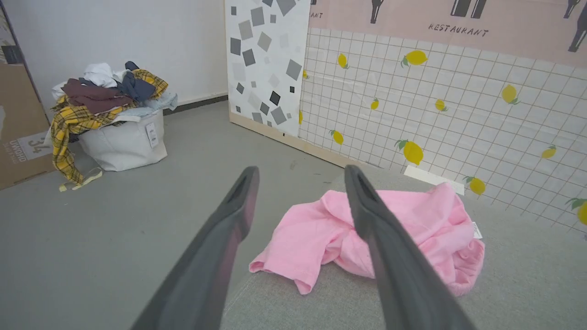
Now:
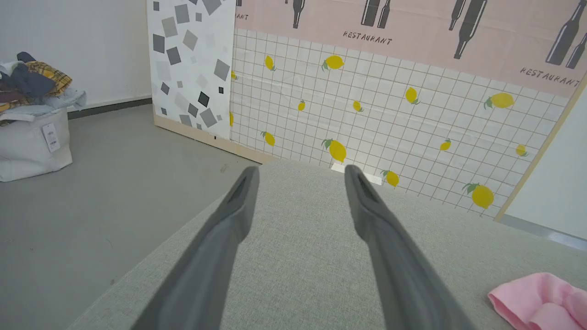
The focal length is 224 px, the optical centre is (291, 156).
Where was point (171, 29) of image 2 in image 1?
[247, 31]
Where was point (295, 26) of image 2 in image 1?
[373, 21]
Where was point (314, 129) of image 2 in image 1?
[388, 129]
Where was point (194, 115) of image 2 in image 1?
[265, 113]
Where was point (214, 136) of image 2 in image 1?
[283, 133]
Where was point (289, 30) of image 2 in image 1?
[366, 26]
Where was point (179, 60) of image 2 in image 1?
[253, 61]
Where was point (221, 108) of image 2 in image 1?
[291, 106]
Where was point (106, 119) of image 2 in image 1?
[189, 116]
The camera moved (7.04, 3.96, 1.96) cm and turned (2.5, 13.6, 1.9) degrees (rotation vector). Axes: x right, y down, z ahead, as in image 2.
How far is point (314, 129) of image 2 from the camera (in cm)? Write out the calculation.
Same point in image 1: (388, 129)
Lens distortion: small
With the camera's turn undone = (388, 129) rotated by (-2.5, -13.6, -1.9) degrees = (329, 138)
Shift in x = 329 - 314 = 15 px
Pixels from centre = 329 - 291 = 38 px
Depth = (focal length * move right - pixels from centre * move ahead) / shift = (224 * 7.04 - 38 * 1.96) / 15 = (1576.96 - 74.48) / 15 = 1502.48 / 15 = 100.2 cm
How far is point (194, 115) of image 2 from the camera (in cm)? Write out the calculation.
Same point in image 1: (265, 113)
Lens distortion: small
With the camera's turn undone = (265, 113) rotated by (-2.5, -13.6, -1.9) degrees = (208, 123)
Shift in x = 208 - 194 = 14 px
Pixels from centre = 208 - 291 = -83 px
Depth = (focal length * move right - pixels from centre * move ahead) / shift = (224 * 7.04 - (-83) * 1.96) / 14 = (1576.96 - (-162.68)) / 14 = 1739.64 / 14 = 124.3 cm
